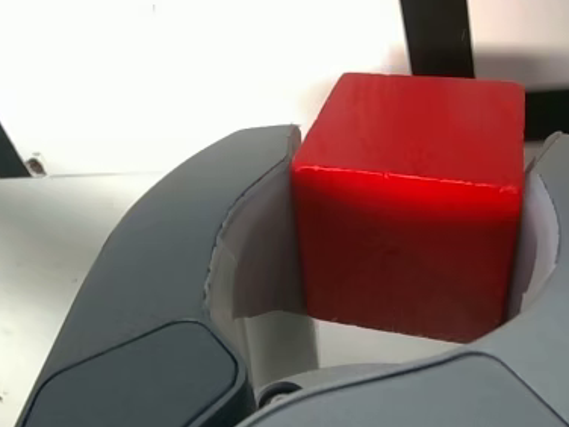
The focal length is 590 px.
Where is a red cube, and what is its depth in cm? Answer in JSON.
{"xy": [406, 162], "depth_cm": 10.3}
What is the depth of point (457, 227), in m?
0.102
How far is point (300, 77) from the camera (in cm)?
18.7
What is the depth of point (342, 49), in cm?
17.7
